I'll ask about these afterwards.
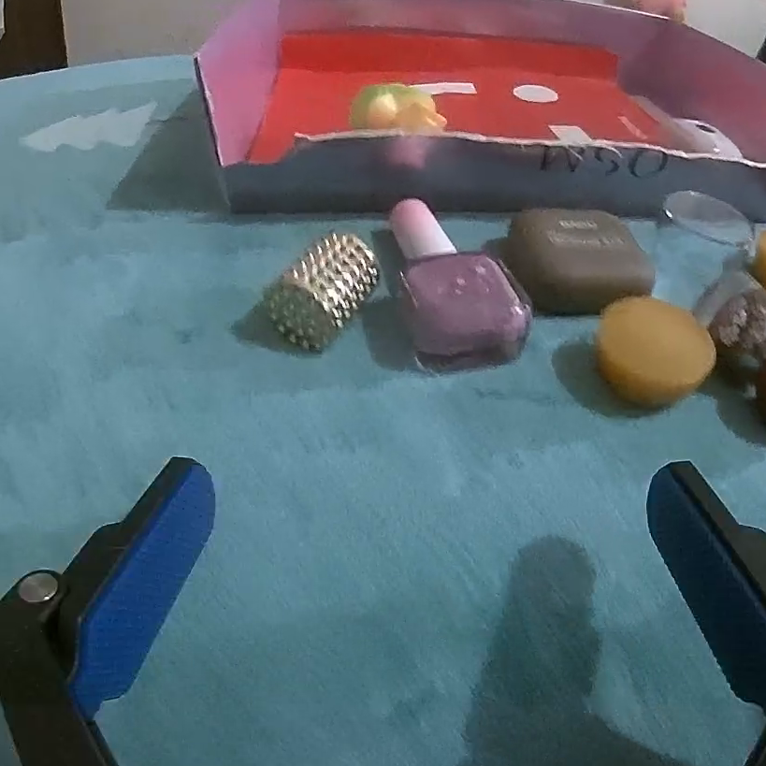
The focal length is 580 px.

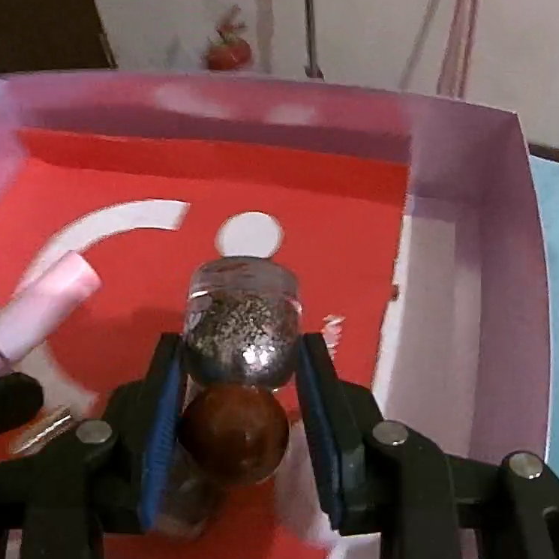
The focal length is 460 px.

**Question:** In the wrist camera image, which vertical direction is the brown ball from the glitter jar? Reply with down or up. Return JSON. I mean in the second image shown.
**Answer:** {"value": "down"}

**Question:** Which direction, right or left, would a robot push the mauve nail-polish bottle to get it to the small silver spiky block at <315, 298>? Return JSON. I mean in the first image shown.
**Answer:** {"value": "left"}

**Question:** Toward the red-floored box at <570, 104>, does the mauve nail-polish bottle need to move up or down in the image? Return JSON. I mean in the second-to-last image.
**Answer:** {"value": "up"}

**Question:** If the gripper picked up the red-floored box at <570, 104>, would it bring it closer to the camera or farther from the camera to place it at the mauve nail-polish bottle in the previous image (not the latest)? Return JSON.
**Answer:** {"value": "closer"}

